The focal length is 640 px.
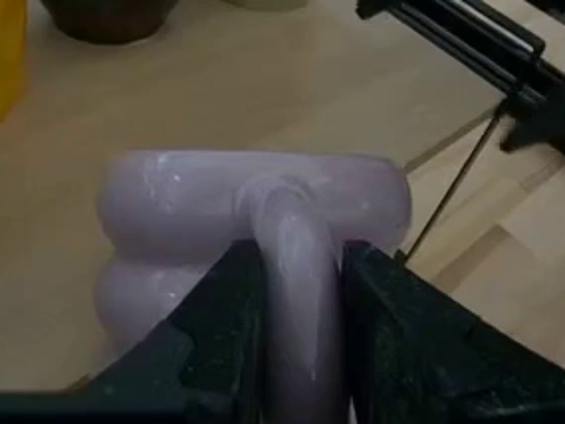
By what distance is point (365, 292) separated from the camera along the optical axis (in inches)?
3.46

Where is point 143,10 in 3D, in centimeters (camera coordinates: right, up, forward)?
(-6.5, 9.4, 29.2)

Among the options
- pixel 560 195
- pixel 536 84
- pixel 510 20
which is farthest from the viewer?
pixel 510 20

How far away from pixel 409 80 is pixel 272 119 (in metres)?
0.088

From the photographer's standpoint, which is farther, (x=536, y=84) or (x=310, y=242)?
(x=536, y=84)

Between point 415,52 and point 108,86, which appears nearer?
point 108,86

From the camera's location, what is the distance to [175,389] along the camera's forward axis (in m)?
0.061

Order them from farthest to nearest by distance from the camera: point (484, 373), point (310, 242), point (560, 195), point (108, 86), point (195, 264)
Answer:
1. point (560, 195)
2. point (108, 86)
3. point (195, 264)
4. point (310, 242)
5. point (484, 373)

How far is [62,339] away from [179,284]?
0.092 metres

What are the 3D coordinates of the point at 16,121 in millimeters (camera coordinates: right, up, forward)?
(-115, 39, 269)

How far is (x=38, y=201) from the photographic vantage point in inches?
9.68

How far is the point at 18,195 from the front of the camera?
245mm

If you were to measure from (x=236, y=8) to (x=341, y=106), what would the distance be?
0.088 meters

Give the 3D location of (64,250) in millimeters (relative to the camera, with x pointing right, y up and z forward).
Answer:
(-80, -14, 234)

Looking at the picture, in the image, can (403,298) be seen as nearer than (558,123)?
Yes

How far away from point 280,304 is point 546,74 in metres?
0.607

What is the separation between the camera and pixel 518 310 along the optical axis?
0.450 m

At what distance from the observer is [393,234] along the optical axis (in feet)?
0.468

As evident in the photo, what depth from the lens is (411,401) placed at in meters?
0.073

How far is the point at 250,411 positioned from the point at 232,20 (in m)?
0.302

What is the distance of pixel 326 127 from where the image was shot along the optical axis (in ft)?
1.008

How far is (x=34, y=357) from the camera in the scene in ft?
0.680

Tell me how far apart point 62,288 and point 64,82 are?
112 millimetres
